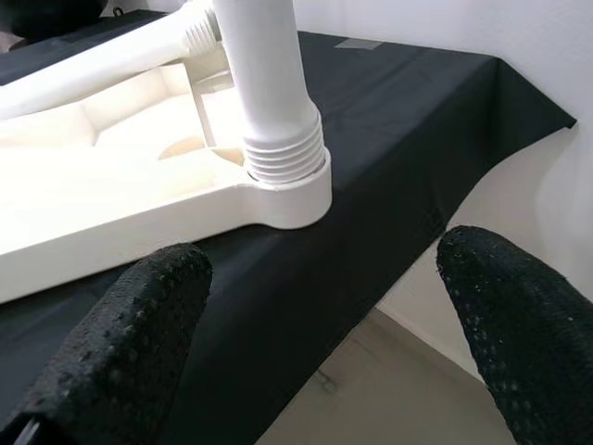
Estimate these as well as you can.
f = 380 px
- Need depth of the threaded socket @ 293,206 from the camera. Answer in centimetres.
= 23.6
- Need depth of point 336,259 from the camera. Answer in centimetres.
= 27.1
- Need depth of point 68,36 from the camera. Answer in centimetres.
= 84.3
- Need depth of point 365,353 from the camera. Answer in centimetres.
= 85.6
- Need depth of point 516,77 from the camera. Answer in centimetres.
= 39.0
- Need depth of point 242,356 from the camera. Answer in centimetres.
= 22.9
